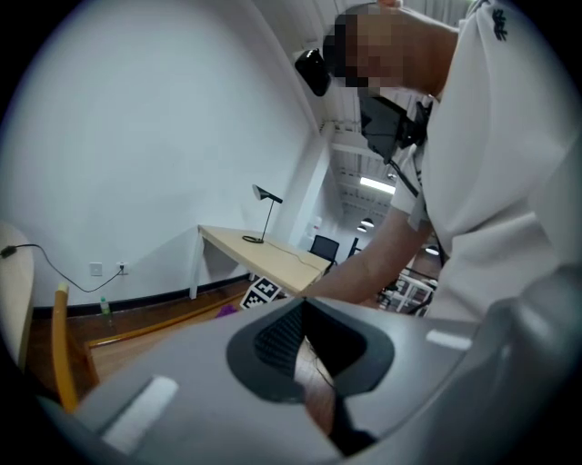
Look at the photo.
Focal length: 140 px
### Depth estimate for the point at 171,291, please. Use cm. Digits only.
90.6

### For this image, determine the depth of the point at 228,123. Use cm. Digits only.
88.4

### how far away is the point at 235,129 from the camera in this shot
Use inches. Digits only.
37.7

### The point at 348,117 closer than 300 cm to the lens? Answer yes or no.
yes

